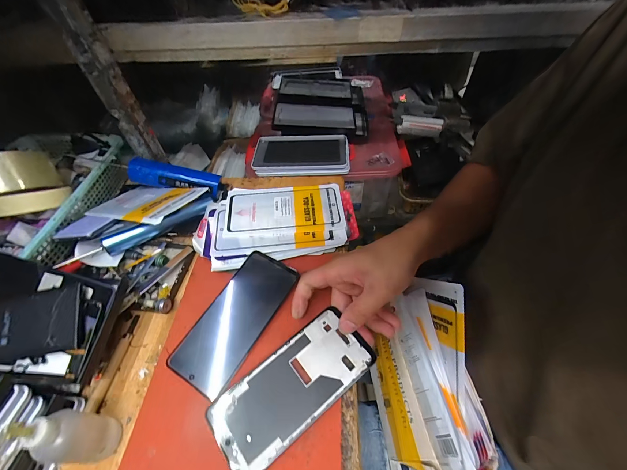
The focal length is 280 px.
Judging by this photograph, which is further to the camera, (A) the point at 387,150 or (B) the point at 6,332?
(A) the point at 387,150

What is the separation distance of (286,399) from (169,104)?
0.786m

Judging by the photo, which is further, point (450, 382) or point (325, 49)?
point (325, 49)

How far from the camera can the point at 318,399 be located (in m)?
0.274

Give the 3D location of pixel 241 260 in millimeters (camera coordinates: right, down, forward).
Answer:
(-95, 34, 375)

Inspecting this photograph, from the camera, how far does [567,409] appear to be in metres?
0.250

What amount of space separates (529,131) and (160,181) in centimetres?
47.2

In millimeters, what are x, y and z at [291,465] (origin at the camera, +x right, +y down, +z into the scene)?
(-19, 206, 251)

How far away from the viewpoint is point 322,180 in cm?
48.6

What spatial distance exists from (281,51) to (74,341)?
0.383m

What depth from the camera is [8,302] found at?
28.5 centimetres

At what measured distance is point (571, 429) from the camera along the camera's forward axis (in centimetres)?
24.6

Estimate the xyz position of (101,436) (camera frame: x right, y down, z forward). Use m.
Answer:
(-0.194, 0.184, 0.257)

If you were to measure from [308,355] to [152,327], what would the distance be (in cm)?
19.7

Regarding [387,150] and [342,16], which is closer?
[342,16]

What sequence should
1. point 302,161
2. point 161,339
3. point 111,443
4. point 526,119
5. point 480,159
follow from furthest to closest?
1. point 302,161
2. point 480,159
3. point 161,339
4. point 526,119
5. point 111,443

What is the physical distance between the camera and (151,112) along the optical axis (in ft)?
2.480

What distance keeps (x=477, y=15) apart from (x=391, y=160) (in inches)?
10.31

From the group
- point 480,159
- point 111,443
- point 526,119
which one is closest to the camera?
point 111,443

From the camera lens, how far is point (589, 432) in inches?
9.15

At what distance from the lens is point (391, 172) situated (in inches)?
20.89

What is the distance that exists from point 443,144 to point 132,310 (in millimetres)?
638

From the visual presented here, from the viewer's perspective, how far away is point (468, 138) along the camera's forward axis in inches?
22.66
